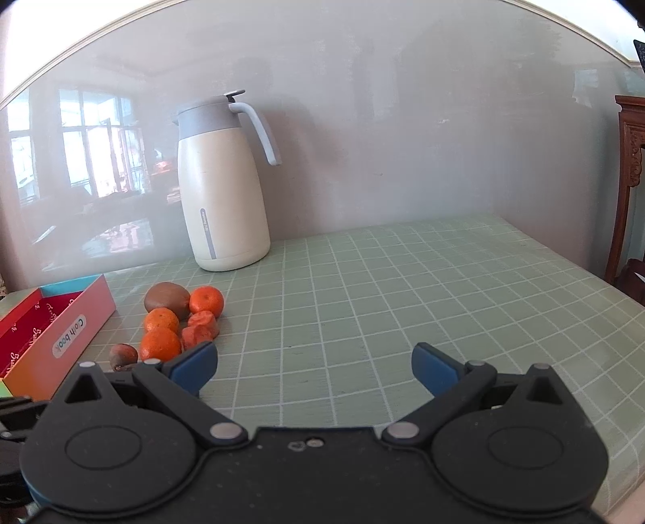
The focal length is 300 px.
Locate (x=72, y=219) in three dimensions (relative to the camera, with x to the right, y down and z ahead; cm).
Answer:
(-55.7, -12.5, 51.2)

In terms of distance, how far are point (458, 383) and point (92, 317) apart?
40.2 cm

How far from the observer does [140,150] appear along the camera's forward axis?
47.5cm

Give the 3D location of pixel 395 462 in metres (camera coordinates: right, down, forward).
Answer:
(0.015, 0.035, 0.047)

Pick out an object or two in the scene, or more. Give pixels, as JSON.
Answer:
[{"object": "wooden chair", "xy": [625, 188]}, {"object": "box", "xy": [53, 334]}]

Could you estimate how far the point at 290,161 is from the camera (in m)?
0.507

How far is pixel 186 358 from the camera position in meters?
0.101

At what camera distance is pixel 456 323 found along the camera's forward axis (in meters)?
0.256

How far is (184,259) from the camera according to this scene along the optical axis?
0.516 meters

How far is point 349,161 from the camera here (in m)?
0.513

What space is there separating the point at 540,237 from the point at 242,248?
0.684 meters

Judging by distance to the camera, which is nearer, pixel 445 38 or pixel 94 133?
pixel 445 38

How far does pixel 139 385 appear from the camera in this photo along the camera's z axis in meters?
0.072

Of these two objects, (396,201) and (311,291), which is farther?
(396,201)

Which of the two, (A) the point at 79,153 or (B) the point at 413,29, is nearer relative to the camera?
(B) the point at 413,29

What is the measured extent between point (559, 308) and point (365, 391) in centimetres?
22.4

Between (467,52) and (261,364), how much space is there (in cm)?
65.4

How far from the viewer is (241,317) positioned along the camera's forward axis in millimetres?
320
